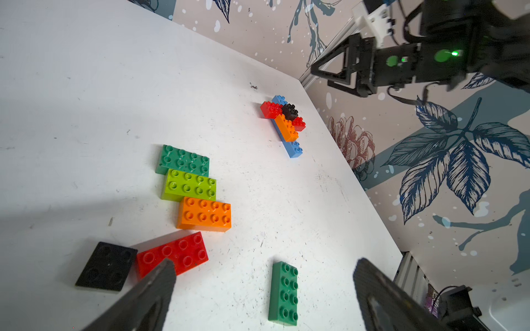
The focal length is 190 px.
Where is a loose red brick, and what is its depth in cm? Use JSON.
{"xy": [183, 251], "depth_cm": 19.7}
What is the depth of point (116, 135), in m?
0.23
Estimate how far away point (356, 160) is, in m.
0.72
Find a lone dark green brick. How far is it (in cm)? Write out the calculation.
Pixel: (283, 292)
Endpoints: (270, 292), (297, 294)
Apparent size = sqrt((297 - 270)^2 + (294 - 292)^2) = 27 px
True size: about 3.6 cm
Depth = focal length * true size / apparent size = 190 * 3.6 / 27 = 25.3 cm
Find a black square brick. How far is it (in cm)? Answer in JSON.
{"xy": [108, 266], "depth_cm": 15.5}
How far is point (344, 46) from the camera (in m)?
0.30
